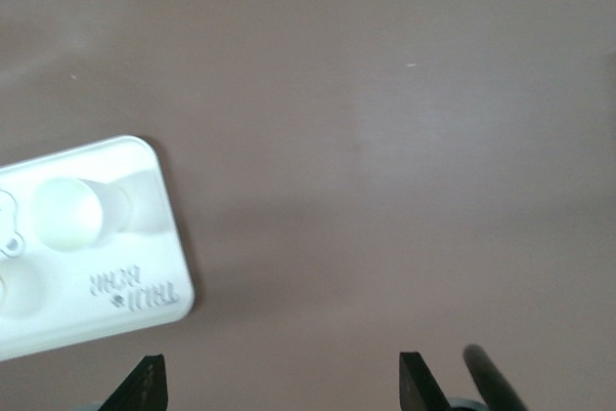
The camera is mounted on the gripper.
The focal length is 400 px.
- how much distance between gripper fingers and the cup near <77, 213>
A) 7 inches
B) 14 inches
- B
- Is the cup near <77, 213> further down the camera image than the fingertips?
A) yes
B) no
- B
